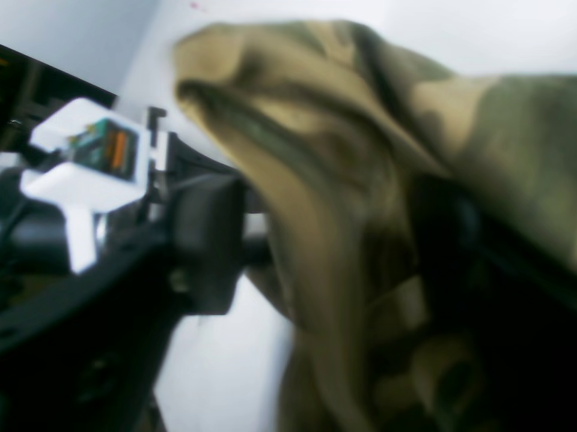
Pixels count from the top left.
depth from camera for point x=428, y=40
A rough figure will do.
Estimated at 8 inches.
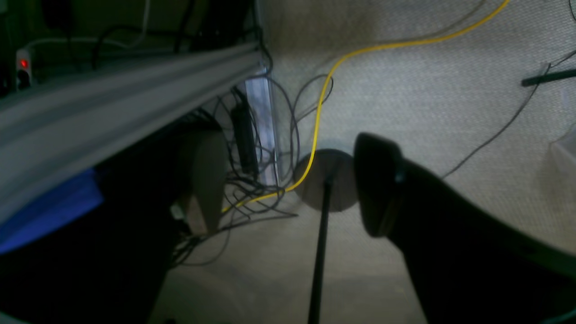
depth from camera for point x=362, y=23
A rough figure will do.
Estimated at 19 inches.
